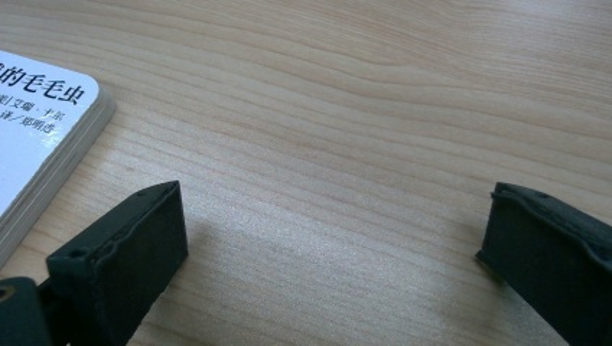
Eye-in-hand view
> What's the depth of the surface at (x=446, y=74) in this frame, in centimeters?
12.9 centimeters, roughly.
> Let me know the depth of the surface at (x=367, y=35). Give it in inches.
5.5 inches from the camera.
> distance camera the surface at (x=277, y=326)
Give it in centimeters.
About 8.8 centimeters.
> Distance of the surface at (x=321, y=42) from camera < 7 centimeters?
No
